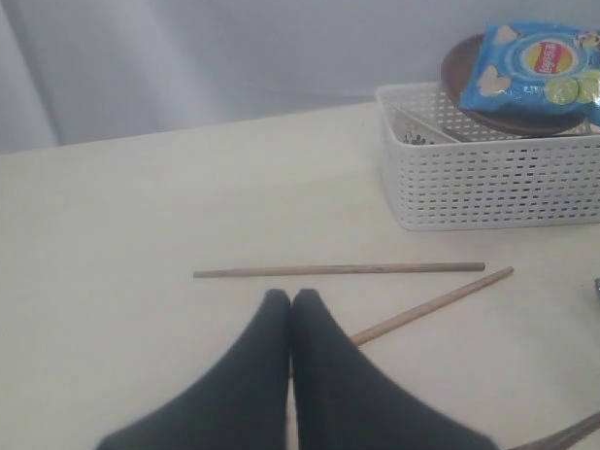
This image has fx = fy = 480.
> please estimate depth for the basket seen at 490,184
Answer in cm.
40.3 centimeters
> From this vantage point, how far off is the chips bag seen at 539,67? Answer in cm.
40.2 centimeters
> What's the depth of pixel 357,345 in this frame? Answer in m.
0.335 meters
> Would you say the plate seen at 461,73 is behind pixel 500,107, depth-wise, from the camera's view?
yes
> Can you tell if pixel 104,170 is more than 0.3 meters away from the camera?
yes
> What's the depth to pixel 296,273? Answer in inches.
16.0 inches
